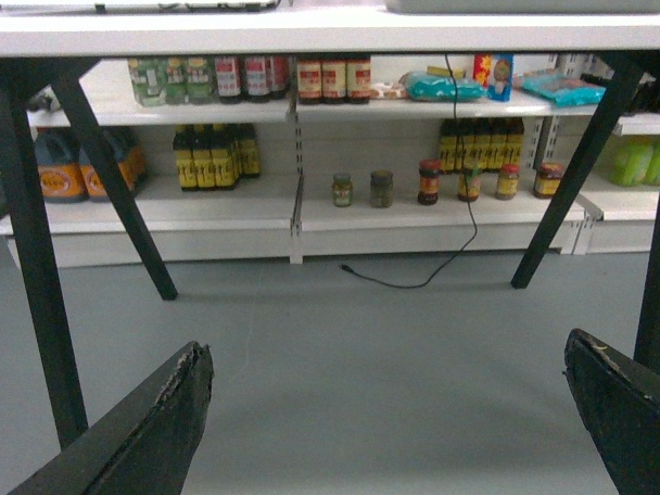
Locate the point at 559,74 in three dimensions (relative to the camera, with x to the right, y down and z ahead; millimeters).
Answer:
(774, -586, 1451)

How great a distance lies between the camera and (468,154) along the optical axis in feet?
5.303

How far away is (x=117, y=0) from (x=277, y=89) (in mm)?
810

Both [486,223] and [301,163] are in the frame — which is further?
[301,163]

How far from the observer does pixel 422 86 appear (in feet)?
4.134

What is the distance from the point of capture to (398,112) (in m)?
1.233

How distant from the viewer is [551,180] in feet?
4.609

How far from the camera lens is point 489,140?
159.7cm

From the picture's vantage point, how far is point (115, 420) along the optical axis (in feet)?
0.246

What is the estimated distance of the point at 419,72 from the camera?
56.49 inches

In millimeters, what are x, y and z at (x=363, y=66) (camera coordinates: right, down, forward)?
(92, -512, 1238)

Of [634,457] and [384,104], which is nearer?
[634,457]

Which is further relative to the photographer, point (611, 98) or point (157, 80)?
point (157, 80)

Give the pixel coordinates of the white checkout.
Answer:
(315, 34)

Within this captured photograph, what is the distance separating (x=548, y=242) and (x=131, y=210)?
1.065m

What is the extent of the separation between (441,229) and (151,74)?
3.205ft

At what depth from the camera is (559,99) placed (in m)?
1.237

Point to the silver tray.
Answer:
[531,0]

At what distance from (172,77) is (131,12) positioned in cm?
72.5
